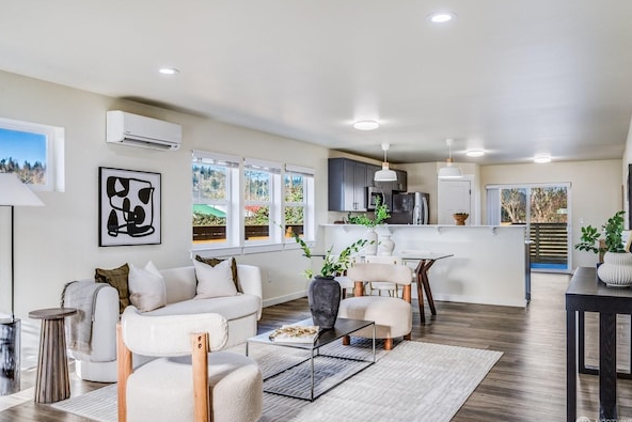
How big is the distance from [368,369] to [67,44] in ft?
10.6

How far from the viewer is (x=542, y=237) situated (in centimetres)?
1121

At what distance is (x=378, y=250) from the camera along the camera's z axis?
681cm

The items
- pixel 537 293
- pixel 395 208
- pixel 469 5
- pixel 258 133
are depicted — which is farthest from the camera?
pixel 395 208

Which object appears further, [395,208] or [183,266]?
[395,208]

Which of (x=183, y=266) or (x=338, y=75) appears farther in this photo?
(x=183, y=266)

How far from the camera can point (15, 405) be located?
3338 mm

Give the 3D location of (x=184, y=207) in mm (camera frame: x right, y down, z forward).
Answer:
(-1473, -35, 5659)

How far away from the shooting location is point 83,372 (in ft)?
12.7

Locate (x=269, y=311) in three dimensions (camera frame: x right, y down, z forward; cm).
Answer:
(-60, 130, 654)

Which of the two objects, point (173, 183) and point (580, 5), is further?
point (173, 183)

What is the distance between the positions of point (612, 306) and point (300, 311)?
4406 millimetres

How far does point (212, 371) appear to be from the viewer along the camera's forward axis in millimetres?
2712

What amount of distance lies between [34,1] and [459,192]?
956 cm

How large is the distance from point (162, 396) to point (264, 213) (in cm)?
468

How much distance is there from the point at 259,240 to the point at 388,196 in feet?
12.5

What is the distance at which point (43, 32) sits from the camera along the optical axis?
3.15m

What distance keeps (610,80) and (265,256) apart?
445 centimetres

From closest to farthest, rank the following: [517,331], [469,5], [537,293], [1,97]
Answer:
[469,5] → [1,97] → [517,331] → [537,293]

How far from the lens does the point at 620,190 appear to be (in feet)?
33.7

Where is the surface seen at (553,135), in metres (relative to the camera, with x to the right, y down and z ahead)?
(3.35, -1.07, 7.19)

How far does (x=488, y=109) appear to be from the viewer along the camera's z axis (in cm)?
540

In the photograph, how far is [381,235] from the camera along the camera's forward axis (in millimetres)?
8184
